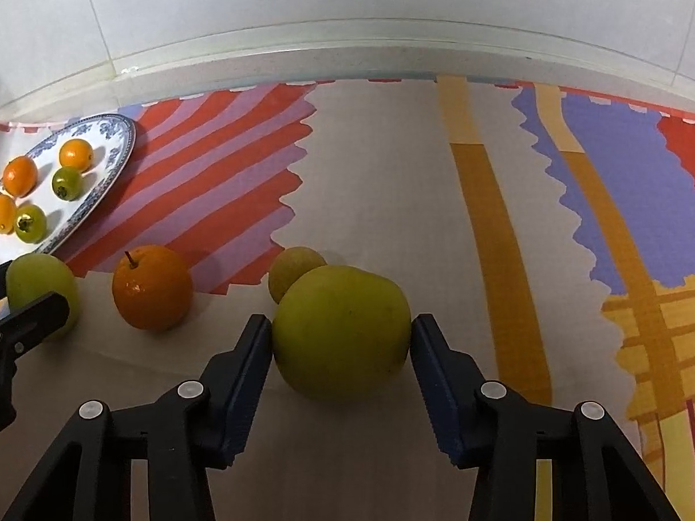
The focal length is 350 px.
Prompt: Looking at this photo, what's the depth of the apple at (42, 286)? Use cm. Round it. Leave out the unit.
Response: 13

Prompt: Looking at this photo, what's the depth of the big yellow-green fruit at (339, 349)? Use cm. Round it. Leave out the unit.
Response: 10

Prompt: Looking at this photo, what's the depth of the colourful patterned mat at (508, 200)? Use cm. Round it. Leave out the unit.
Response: 19

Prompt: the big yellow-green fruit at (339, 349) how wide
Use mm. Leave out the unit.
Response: 45

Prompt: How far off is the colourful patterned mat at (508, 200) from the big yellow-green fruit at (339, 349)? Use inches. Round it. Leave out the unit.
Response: 6

